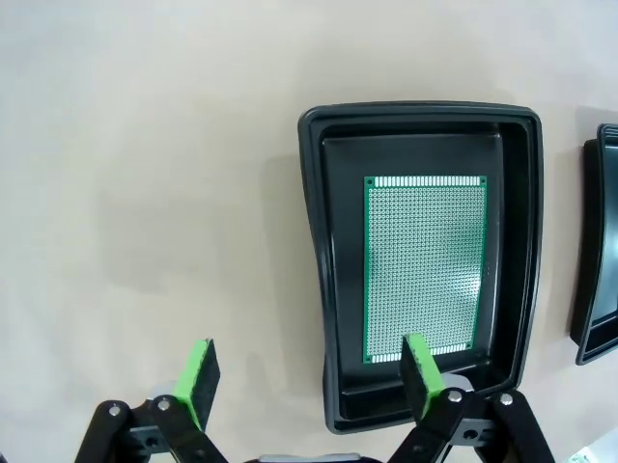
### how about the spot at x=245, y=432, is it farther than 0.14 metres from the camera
yes

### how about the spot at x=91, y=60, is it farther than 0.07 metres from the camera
yes

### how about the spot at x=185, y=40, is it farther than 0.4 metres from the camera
no

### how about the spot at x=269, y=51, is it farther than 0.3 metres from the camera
no

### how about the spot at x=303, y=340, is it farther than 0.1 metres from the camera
yes

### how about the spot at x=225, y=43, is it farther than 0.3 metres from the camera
no

